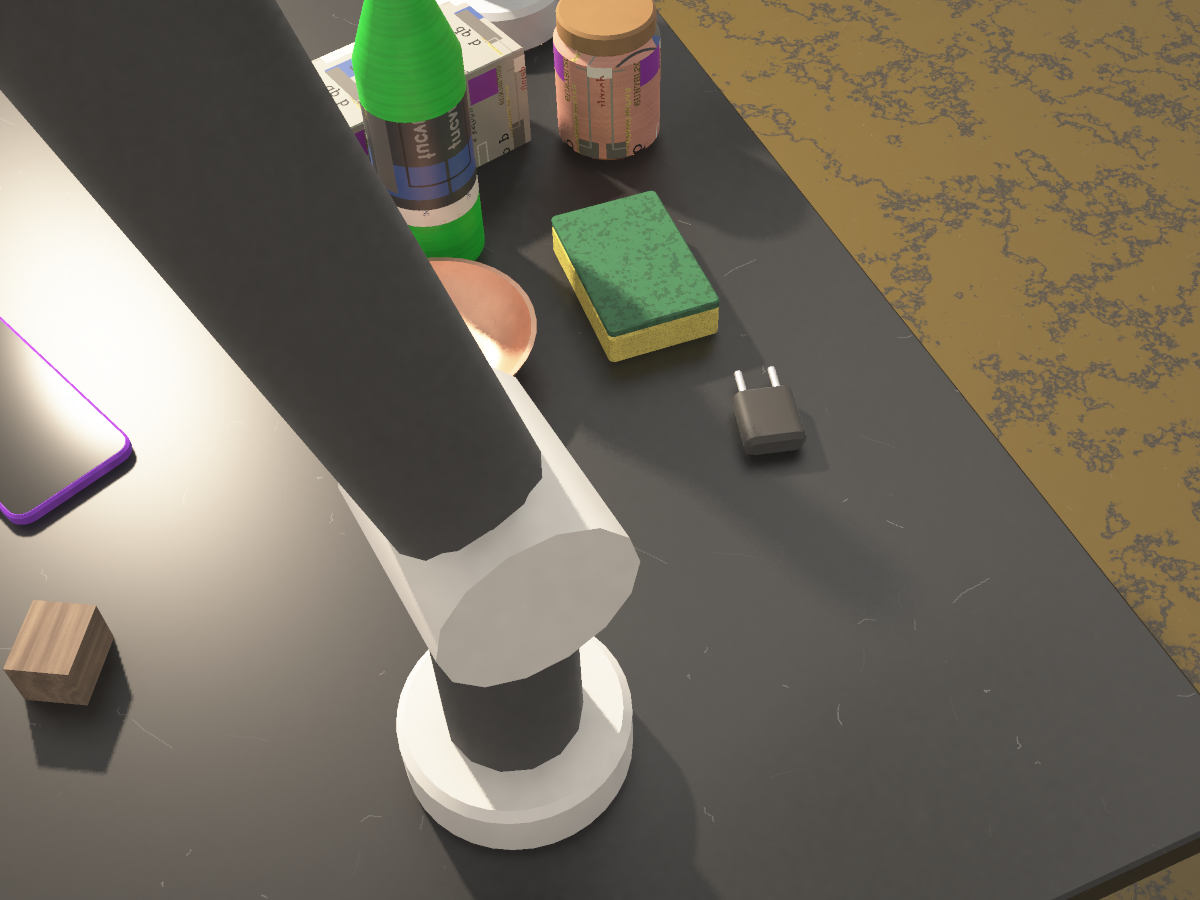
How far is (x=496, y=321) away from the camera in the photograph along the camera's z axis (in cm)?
80.6

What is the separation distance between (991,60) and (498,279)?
1.431 m

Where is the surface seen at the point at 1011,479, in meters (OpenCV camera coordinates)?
(0.218, 0.016, 0.738)

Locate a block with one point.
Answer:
(59, 652)

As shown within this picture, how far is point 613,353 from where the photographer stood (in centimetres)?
79.0

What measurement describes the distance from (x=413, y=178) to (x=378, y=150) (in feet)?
0.080

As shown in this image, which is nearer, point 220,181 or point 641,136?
point 220,181

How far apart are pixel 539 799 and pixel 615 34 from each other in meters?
0.467

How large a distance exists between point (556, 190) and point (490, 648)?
0.469 meters

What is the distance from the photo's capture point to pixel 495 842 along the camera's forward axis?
60.7 centimetres

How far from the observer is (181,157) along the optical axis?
1.003ft

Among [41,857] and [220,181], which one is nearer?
[220,181]

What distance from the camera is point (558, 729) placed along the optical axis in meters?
0.589

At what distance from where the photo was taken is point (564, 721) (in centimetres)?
59.1

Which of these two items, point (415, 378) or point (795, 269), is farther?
point (795, 269)

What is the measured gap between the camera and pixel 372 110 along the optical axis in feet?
2.491

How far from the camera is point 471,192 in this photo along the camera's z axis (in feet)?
2.683

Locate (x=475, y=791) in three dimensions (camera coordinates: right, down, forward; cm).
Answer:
(-5.3, 14.6, 59.6)

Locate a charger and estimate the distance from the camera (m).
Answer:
(768, 417), 0.749 m
